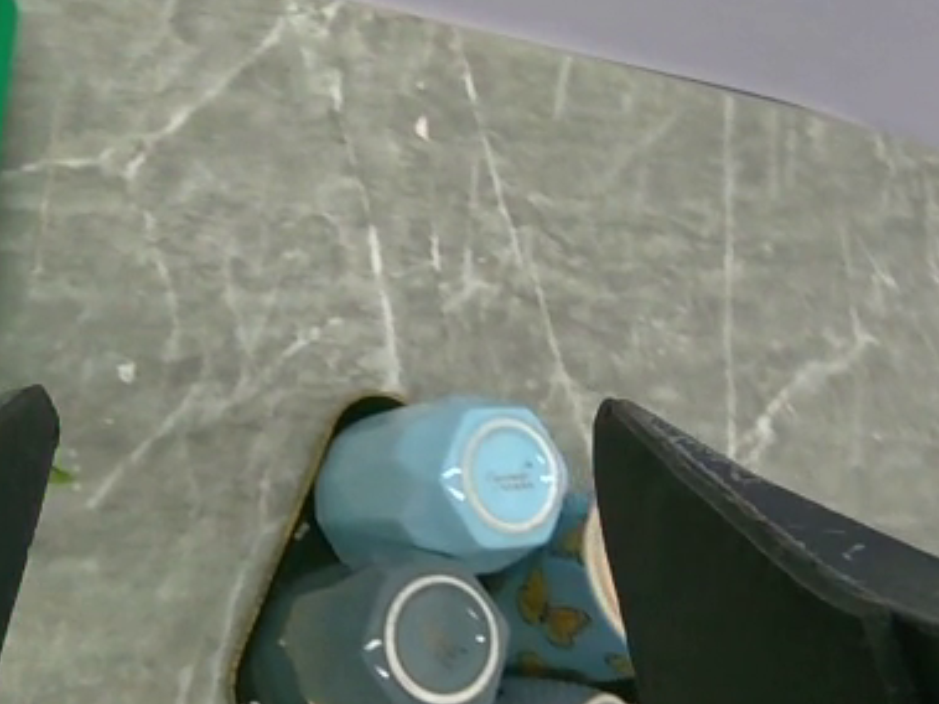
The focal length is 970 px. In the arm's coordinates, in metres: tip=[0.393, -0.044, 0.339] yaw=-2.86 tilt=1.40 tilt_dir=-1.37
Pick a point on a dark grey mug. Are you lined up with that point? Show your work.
Dark grey mug: at (372, 660)
Where the gripper would land, going straight down: (51, 676)
Offset right in the picture ≈ 0.100 m
Offset up in the picture ≈ -0.001 m
Picture right, in the arm's axes = (cos(yaw), sin(yaw)) = (cos(-2.86), sin(-2.86)) = (-0.961, -0.278)
Picture up, in the arm's axes = (-sin(yaw), cos(yaw)) = (0.278, -0.961)
Move = offset right × picture right + offset up × picture up = 0.100 × (-0.961, -0.278) + (-0.001) × (0.278, -0.961) = (-0.096, -0.027) m
Goal = tip + move = (0.393, -0.044) + (-0.096, -0.027) = (0.297, -0.071) m
Distance to move = √((-0.096)² + (-0.027)²) = 0.100 m
Lined up (within 0.02 m)? 0.100 ≥ 0.02, so no
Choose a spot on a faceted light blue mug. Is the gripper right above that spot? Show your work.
Faceted light blue mug: at (462, 479)
Where the gripper would land, going straight down: (51, 676)
Offset right in the picture ≈ 0.134 m
Offset up in the picture ≈ 0.068 m
Picture right, in the arm's axes = (cos(yaw), sin(yaw)) = (cos(-2.86), sin(-2.86)) = (-0.961, -0.278)
Picture up, in the arm's axes = (-sin(yaw), cos(yaw)) = (0.278, -0.961)
Move = offset right × picture right + offset up × picture up = 0.134 × (-0.961, -0.278) + 0.068 × (0.278, -0.961) = (-0.110, -0.103) m
Goal = tip + move = (0.393, -0.044) + (-0.110, -0.103) = (0.283, -0.147) m
Distance to move = √((-0.110)² + (-0.103)²) = 0.151 m
Lined up (within 0.02 m)? 0.151 ≥ 0.02, so no
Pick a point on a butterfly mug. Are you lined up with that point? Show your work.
Butterfly mug: at (553, 598)
Where the gripper would land, going straight down: (51, 676)
Offset right in the picture ≈ 0.197 m
Offset up in the picture ≈ 0.035 m
Picture right, in the arm's axes = (cos(yaw), sin(yaw)) = (cos(-2.86), sin(-2.86)) = (-0.961, -0.278)
Picture up, in the arm's axes = (-sin(yaw), cos(yaw)) = (0.278, -0.961)
Move = offset right × picture right + offset up × picture up = 0.197 × (-0.961, -0.278) + 0.035 × (0.278, -0.961) = (-0.180, -0.088) m
Goal = tip + move = (0.393, -0.044) + (-0.180, -0.088) = (0.213, -0.132) m
Distance to move = √((-0.180)² + (-0.088)²) = 0.200 m
Lined up (within 0.02 m)? 0.200 ≥ 0.02, so no
